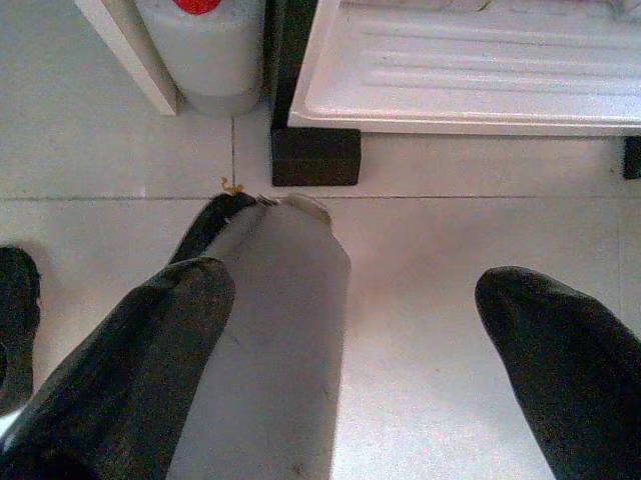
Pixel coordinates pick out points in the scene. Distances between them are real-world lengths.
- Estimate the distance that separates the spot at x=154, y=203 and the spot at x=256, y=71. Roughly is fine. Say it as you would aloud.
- Twenty-two centimetres
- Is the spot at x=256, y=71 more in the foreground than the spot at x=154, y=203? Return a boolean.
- True
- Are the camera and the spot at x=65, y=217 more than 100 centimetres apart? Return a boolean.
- False
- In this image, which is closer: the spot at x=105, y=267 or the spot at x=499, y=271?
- The spot at x=499, y=271
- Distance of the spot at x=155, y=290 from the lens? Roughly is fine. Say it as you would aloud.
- Eight centimetres
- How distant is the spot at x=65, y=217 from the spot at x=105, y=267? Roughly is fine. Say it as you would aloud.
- Eight centimetres
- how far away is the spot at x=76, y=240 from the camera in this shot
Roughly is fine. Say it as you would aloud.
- Fifty centimetres
